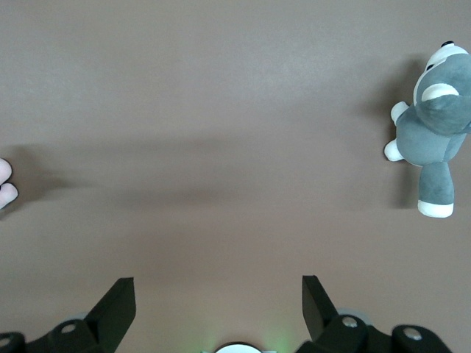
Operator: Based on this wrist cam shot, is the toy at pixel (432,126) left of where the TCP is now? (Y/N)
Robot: N
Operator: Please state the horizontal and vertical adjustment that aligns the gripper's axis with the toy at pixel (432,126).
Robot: right 0.310 m / up 0.106 m
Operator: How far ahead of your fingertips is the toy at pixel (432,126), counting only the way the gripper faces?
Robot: 0.277 m
